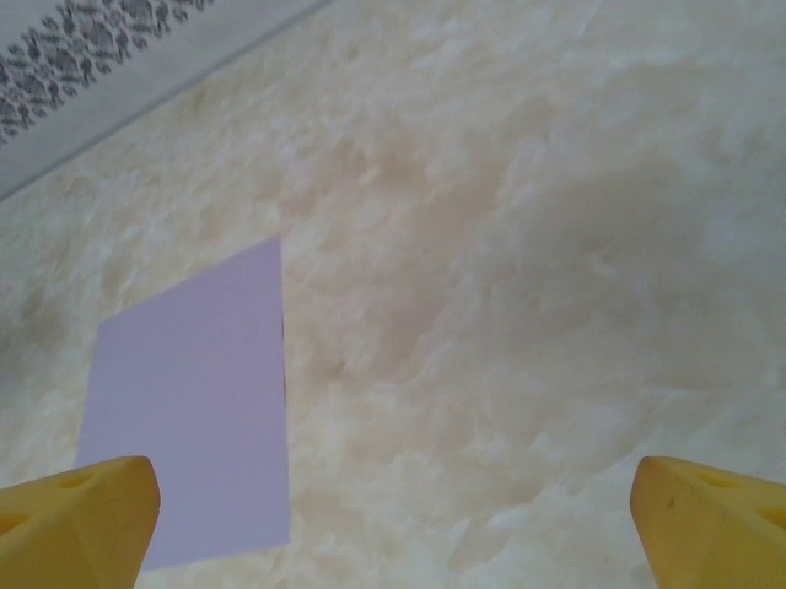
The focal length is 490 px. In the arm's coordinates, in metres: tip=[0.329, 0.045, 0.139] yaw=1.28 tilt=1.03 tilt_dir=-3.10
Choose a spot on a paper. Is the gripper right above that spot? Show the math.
Paper: pixel (190, 431)
Where the gripper would land: (548, 518)
Offset right in the picture ≈ -0.214 m
Offset up in the picture ≈ 0.058 m
Picture right, in the arm's axes = (cos(yaw), sin(yaw)) = (cos(1.28), sin(1.28)) = (0.287, 0.958)
Picture up, in the arm's axes = (-sin(yaw), cos(yaw)) = (-0.958, 0.287)
Move = offset right × picture right + offset up × picture up = -0.214 × (0.287, 0.958) + 0.058 × (-0.958, 0.287) = (-0.117, -0.188) m
Goal = tip + move = (0.329, 0.045) + (-0.117, -0.188) = (0.212, -0.143) m
Length of the move = √((-0.117)² + (-0.188)²) = 0.221 m
Lined up (within 0.02 m)? 0.221 ≥ 0.02, so no
